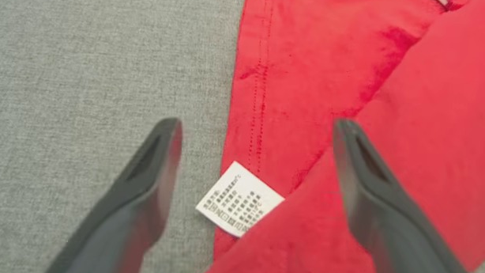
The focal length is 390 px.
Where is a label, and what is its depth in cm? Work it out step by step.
Pixel: (238, 208)
Opposite edges: (219, 227), (259, 179)
Apparent span = sqrt((259 - 219)**2 + (227 - 179)**2) = 62 px
Real span ~ 2.6 cm
Distance = focal length * real span / apparent span = 390 * 2.6 / 62 = 16.4 cm
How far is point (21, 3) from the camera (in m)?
0.228
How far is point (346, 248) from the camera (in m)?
0.140
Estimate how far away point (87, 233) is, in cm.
7.0
